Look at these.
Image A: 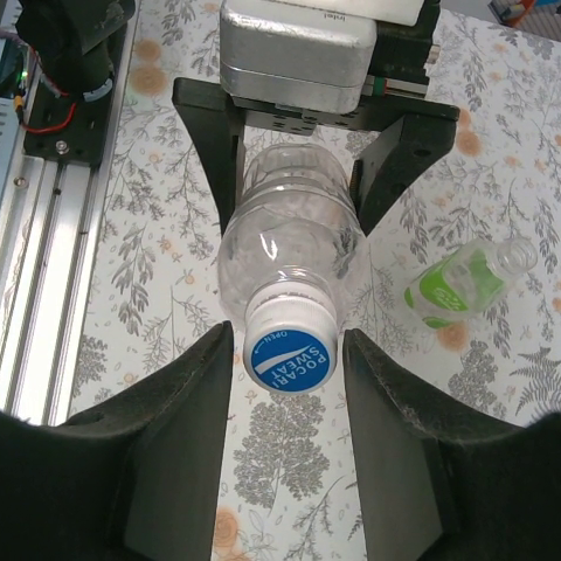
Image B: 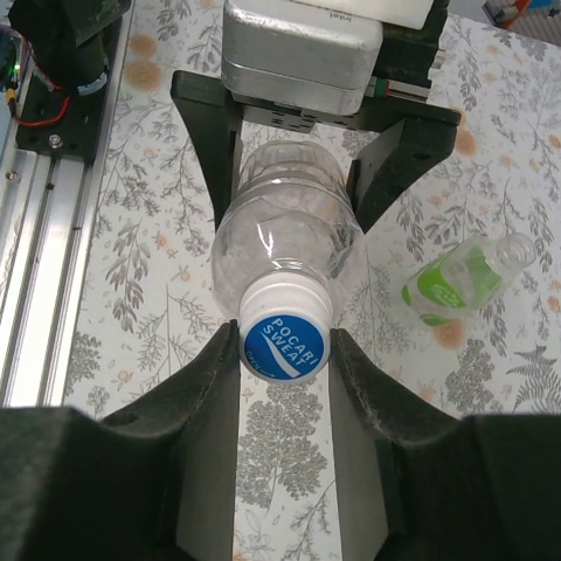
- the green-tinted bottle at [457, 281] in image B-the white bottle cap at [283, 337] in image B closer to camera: The white bottle cap
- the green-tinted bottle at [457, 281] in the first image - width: 5.6 centimeters
